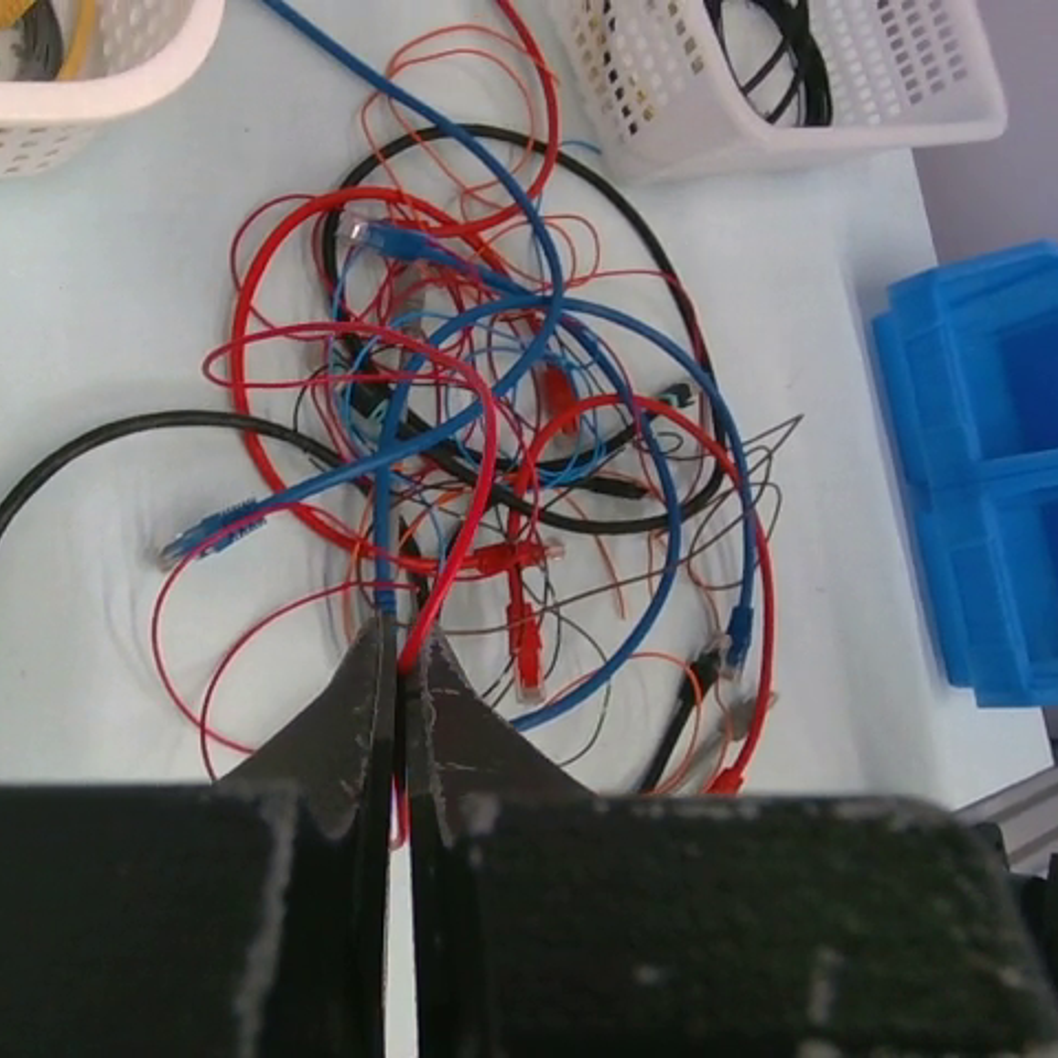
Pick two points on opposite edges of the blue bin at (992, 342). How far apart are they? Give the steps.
True size ≈ 30.4 cm
Edges: (991, 256), (991, 704)
Apparent size = 704 - 256 = 448 px
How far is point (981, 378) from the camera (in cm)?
72.9
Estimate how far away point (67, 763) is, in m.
0.296
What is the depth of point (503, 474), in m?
0.405
